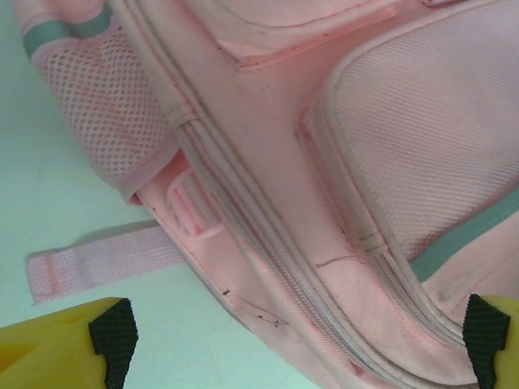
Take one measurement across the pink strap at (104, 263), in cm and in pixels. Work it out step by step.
Real span ≈ 2.4 cm
Edges: (99, 240), (109, 281)
Span in the image = √((109 - 99)² + (281 - 240)²) = 42 px
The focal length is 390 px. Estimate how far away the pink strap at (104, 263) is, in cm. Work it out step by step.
Depth = focal length × real span / span in the image = 390 × 2.4 / 42 = 22.3 cm
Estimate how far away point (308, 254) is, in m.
0.147
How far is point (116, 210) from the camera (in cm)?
22.8
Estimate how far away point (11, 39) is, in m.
0.227
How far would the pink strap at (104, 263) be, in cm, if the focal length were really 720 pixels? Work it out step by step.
Depth = focal length × real span / span in the image = 720 × 2.4 / 42 = 41.1 cm
